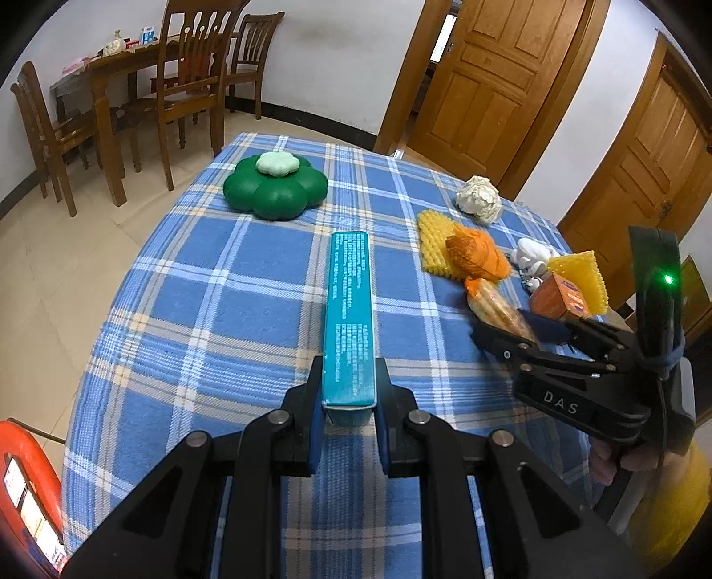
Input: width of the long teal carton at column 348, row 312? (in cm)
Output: 1.9
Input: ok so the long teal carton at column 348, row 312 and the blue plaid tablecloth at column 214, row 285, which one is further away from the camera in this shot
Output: blue plaid tablecloth
